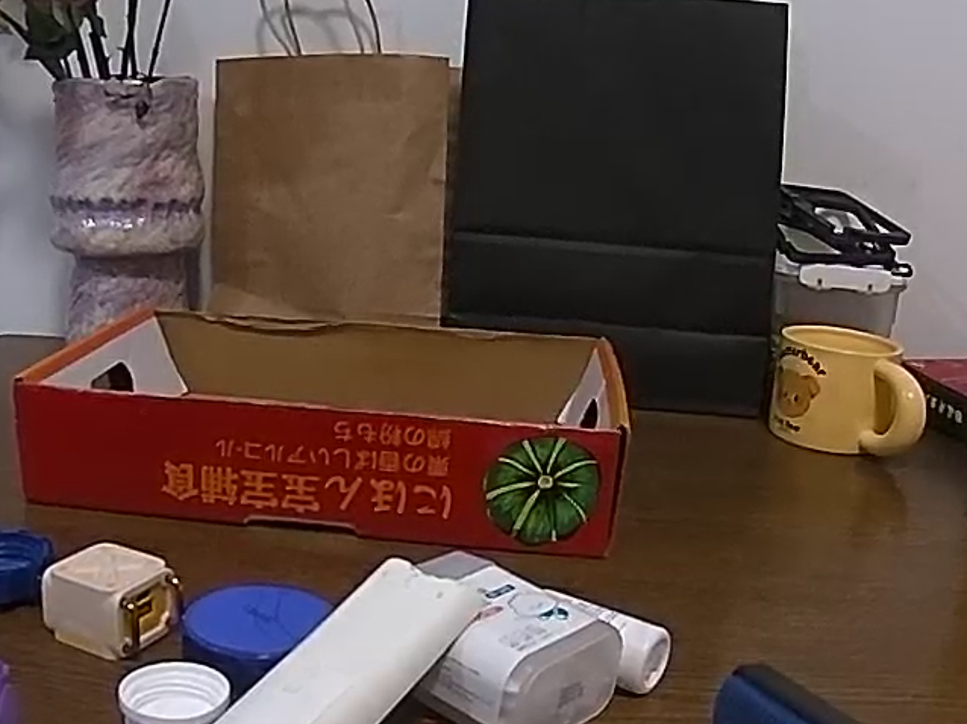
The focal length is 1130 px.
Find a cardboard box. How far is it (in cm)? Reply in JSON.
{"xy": [376, 430], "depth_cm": 57.7}
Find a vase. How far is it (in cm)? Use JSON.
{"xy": [123, 135], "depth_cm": 89.1}
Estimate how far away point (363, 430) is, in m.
0.578
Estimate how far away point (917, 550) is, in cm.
59.5
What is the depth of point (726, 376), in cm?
86.0
